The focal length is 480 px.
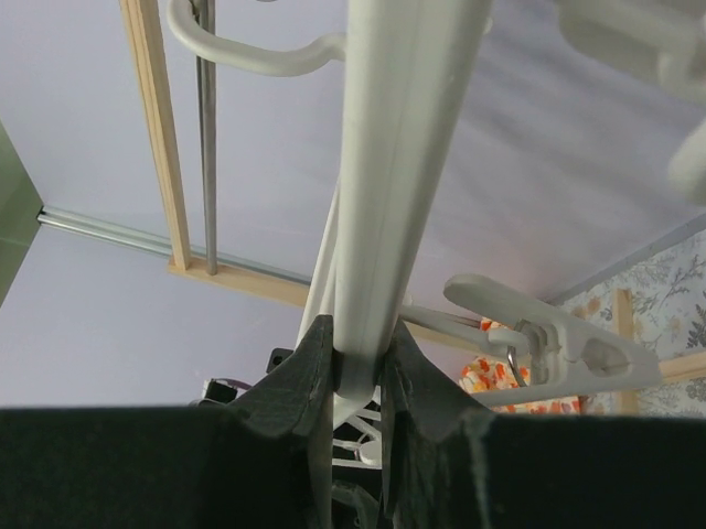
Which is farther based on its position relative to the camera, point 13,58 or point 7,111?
point 7,111

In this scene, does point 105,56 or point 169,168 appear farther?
point 105,56

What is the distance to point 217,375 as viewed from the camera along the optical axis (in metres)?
0.879

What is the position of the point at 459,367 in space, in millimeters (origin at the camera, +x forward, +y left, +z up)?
(1008, -227, -220)

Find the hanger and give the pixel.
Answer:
(392, 165)

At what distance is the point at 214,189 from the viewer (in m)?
0.364

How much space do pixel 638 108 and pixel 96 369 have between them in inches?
34.91

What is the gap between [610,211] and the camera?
62.3 centimetres

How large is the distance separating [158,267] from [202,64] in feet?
2.442

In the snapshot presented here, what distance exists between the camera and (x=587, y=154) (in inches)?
21.39

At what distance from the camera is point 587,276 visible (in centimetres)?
76.9

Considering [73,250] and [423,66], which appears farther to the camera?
[73,250]

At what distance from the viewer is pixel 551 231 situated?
0.687 metres

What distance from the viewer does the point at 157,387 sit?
2.773 feet

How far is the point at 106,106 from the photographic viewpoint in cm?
63.4

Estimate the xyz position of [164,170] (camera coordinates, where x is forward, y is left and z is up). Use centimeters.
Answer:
(34.3, 13.4, 6.7)

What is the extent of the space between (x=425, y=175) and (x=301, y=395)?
4.4cm

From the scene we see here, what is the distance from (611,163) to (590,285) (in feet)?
0.897
